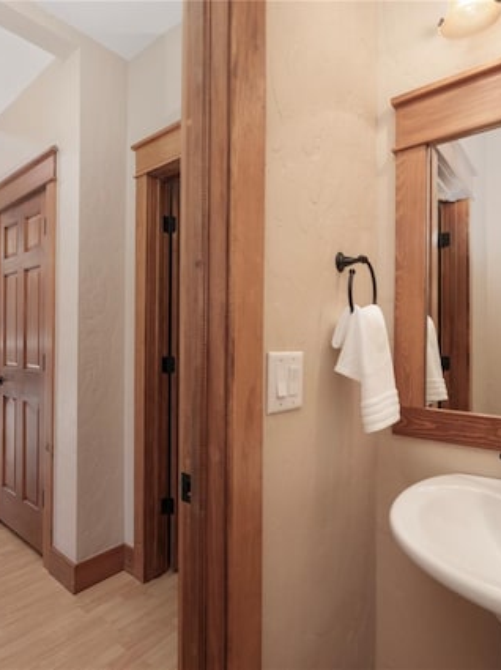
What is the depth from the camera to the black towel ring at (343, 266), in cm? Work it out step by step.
Edge pixels: (335, 254), (377, 294)
True span parallel to the image plane: about 15.3 cm
Span in the image = sqrt((377 - 335)^2 + (294 - 254)^2) = 58 px
Focal length: about 420 px
Distance = focal length * true span / span in the image = 420 * 15.3 / 58 = 110.8 cm
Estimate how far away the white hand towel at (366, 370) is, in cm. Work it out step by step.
Edge pixels: (355, 306), (376, 432)
True span parallel to the image plane: about 30.9 cm
Span in the image = sqrt((376 - 355)^2 + (432 - 306)^2) = 128 px
Distance = focal length * true span / span in the image = 420 * 30.9 / 128 = 101.4 cm
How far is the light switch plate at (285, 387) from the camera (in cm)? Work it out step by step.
Edge pixels: (285, 351), (284, 412)
True span parallel to the image plane: about 13.7 cm
Span in the image = sqrt((285 - 284)^2 + (412 - 351)^2) = 61 px
Distance = focal length * true span / span in the image = 420 * 13.7 / 61 = 94.3 cm
